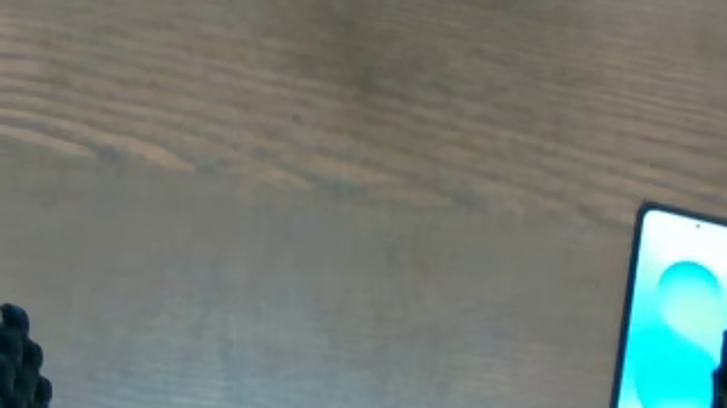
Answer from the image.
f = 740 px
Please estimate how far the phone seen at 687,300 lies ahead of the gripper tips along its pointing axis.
Approximately 28.7 cm
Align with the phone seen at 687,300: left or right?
Right
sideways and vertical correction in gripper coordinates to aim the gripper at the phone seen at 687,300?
Right by 18.7 cm, down by 22.9 cm
